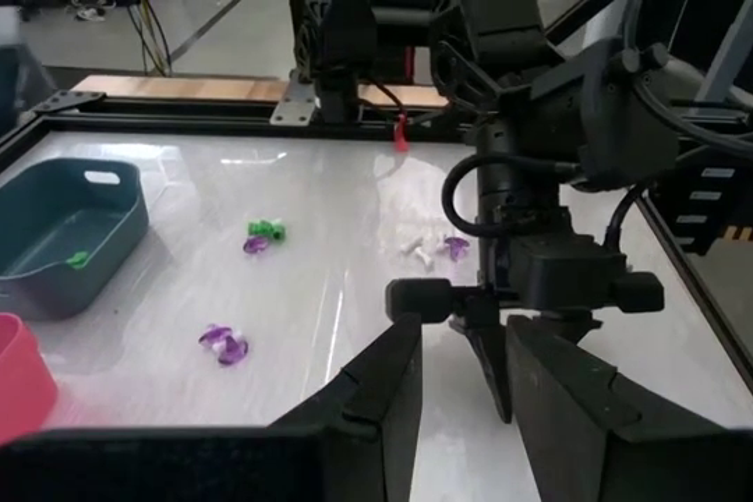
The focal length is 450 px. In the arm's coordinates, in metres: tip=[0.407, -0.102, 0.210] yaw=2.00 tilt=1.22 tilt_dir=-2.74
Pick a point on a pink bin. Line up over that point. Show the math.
Pink bin: at (17, 389)
Going straight down, the gripper lands: below the image
Offset right in the image ≈ -0.246 m
Offset up in the image ≈ 0.083 m
Image right, in the arm's axes = (cos(yaw), sin(yaw)) = (cos(2.00), sin(2.00)) = (-0.416, 0.909)
Image up, in the arm's axes = (-sin(yaw), cos(yaw)) = (-0.909, -0.416)
Move = offset right * image right + offset up * image up = -0.246 * (-0.416, 0.909) + 0.083 * (-0.909, -0.416) = (0.027, -0.258) m
Target = tip + move = (0.407, -0.102) + (0.027, -0.258) = (0.434, -0.360) m
Distance to move = sqrt(0.027^2 + (-0.258)^2) = 0.259 m
Lined up to begin with (within 0.02 m)? 0.259 >= 0.02, so no
